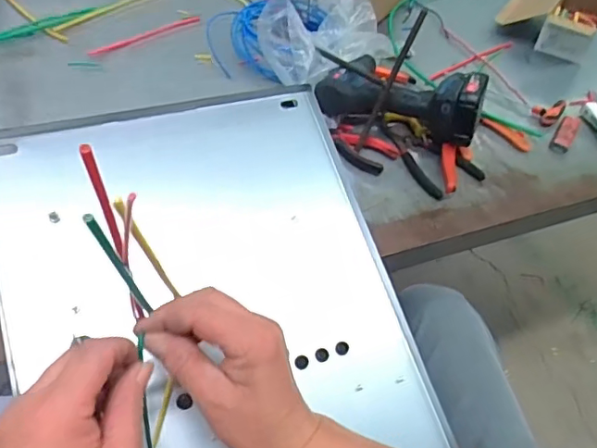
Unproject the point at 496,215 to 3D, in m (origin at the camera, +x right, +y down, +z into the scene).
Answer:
(0.244, -0.011, 0.675)

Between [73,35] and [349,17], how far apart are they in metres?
0.434

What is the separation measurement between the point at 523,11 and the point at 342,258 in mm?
701

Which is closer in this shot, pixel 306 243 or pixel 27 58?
pixel 306 243

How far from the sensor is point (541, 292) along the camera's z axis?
147.5 centimetres

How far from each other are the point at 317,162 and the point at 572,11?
29.07 inches

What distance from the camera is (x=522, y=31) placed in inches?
38.26

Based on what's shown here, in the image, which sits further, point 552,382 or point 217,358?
point 552,382

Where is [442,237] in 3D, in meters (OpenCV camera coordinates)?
(0.168, 0.016, 0.637)

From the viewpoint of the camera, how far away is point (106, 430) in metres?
0.321

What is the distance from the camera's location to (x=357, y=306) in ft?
1.705

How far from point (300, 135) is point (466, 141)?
24.4 centimetres

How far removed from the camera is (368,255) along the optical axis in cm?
53.1

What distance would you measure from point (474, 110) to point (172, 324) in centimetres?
47.3

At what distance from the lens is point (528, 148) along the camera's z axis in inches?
29.98

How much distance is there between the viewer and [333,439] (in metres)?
0.382

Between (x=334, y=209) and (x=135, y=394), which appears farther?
(x=334, y=209)

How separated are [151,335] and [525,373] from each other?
1.124 m

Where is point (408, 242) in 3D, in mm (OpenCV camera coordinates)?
(125, 20, 623)

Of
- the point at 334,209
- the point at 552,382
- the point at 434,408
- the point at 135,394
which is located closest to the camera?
the point at 135,394

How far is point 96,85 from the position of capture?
0.786m

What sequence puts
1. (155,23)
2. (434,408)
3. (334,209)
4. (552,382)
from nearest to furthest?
(434,408) < (334,209) < (155,23) < (552,382)

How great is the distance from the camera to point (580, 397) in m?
1.230
